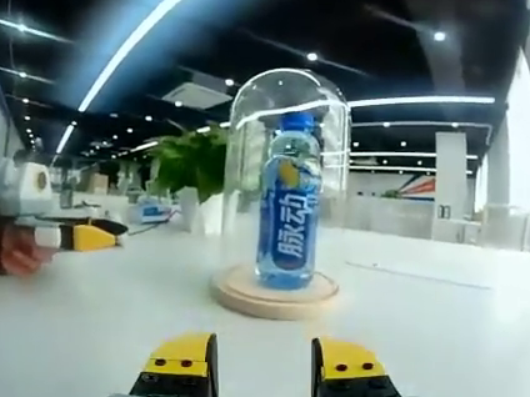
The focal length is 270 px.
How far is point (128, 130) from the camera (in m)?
4.553
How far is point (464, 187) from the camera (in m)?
4.014
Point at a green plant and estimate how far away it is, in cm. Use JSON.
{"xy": [189, 157], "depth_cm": 65.2}
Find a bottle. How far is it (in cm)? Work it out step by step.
Position in the image: (293, 170)
Endpoints: (262, 198), (318, 202)
Size in pixels = sqrt((318 - 262)^2 + (202 - 198)^2) = 56 px
True size ≈ 6.3 cm
Depth = focal length * true size / size in pixels = 270 * 6.3 / 56 = 30.4 cm
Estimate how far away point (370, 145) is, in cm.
475.7
